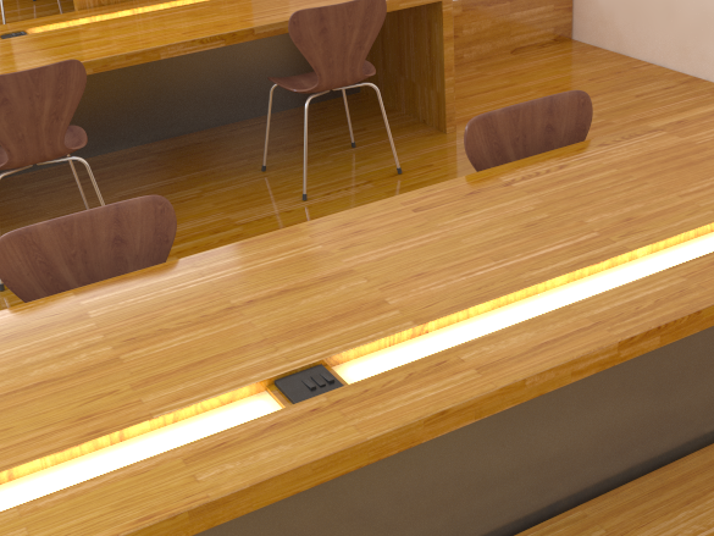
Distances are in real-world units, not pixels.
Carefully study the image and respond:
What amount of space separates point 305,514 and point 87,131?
10.4ft

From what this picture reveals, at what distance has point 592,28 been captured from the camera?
5472 mm

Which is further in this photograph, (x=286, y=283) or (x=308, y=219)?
(x=308, y=219)

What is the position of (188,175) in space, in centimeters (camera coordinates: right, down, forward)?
(-67, -37, 428)

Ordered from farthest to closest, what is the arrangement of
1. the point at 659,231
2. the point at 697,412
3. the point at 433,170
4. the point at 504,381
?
the point at 433,170
the point at 659,231
the point at 697,412
the point at 504,381

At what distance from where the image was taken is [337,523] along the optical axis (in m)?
1.68

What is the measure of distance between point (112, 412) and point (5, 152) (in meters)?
2.07

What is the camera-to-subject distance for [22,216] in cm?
401

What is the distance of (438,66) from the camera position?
4400 millimetres

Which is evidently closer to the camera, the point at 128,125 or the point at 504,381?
the point at 504,381

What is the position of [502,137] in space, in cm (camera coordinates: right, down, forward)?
(36, -32, 266)

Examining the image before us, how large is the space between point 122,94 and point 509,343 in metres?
3.04

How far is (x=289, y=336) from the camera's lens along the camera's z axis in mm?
1917

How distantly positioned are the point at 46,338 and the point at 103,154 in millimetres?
2703

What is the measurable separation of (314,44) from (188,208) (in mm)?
764

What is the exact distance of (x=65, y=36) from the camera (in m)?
3.95

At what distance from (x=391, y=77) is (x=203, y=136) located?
0.87m

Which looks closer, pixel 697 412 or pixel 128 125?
pixel 697 412

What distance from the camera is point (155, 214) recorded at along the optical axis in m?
2.31

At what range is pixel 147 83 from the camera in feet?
14.9

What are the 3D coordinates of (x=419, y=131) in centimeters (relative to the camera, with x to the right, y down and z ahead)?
(26, -57, 454)

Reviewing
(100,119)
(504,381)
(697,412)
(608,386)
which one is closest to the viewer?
(504,381)

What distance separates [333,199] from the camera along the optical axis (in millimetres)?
3962
